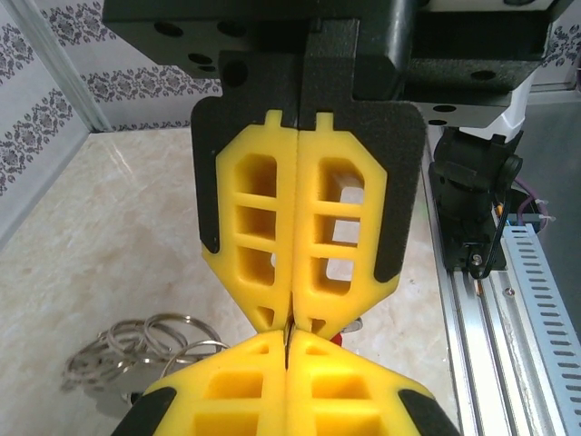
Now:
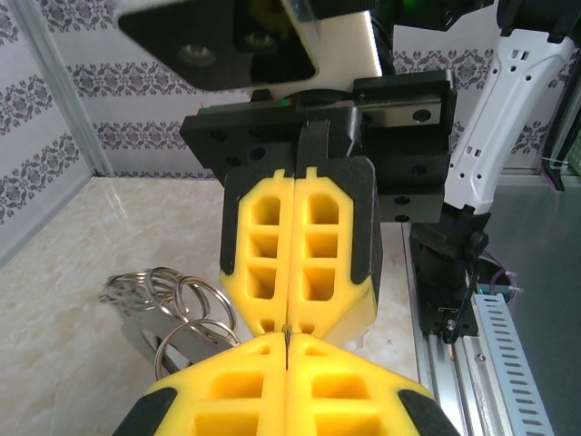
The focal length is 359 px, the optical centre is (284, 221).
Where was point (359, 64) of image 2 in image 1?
out of view
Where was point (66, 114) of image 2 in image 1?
[51, 67]
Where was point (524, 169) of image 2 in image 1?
[556, 84]
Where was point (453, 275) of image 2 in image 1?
[478, 208]
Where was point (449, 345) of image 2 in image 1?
[475, 280]
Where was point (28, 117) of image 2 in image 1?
[10, 73]
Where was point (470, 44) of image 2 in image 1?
out of view
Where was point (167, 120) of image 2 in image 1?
hidden
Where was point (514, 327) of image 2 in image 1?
[545, 258]
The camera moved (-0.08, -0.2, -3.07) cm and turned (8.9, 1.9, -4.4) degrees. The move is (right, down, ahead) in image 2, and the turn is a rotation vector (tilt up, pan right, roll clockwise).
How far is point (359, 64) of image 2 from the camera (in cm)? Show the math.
Match in image 1: out of view, so can't triangulate
Depth ≈ 11.7 cm
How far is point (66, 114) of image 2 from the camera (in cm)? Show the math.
Match in image 1: (51, 67)
Lens distortion: small
With the camera's turn undone = (51, 67) rotated by (-8.9, -1.9, 4.4) degrees = (58, 110)
Shift in x = 58 - 66 = -8 px, too small to triangulate
Depth ≈ 81.3 cm
